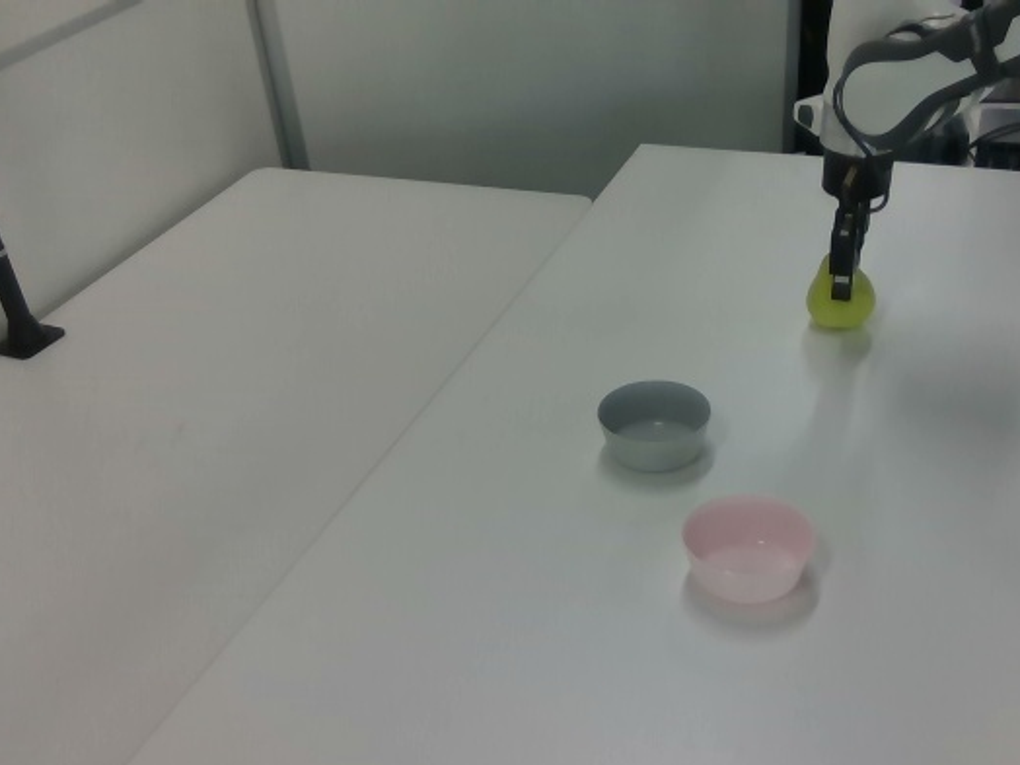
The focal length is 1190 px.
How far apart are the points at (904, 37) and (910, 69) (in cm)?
5.5
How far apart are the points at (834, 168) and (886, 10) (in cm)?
17.6
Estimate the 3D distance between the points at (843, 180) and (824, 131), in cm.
5.6
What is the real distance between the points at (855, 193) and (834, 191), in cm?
2.4
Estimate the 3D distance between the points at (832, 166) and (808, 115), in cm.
6.6
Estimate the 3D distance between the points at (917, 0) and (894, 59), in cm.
11.5
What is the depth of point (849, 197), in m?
1.29
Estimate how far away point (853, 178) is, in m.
1.28
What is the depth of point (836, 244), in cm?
130.1
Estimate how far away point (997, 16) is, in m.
1.01
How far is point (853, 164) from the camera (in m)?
1.29
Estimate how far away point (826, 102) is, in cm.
125.6
